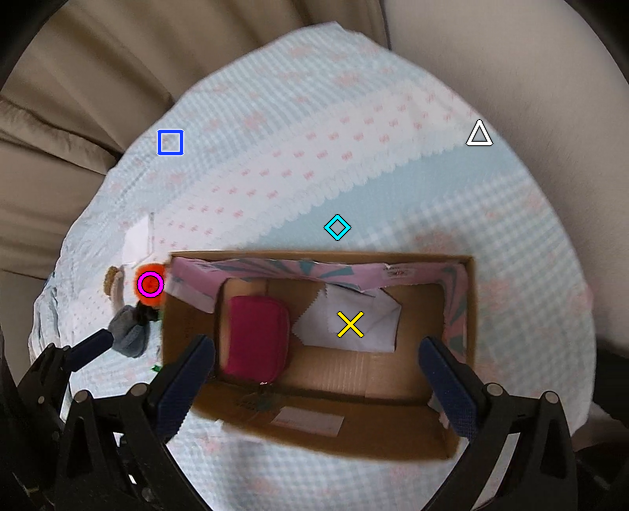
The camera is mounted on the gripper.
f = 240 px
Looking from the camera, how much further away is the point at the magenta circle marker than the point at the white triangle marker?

6.0 centimetres

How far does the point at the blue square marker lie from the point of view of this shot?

44.9 centimetres

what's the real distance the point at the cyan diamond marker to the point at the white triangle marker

27.4 centimetres

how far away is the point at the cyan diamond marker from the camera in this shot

29.7 centimetres

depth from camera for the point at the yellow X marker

25.9 centimetres

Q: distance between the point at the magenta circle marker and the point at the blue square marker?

35.5 centimetres

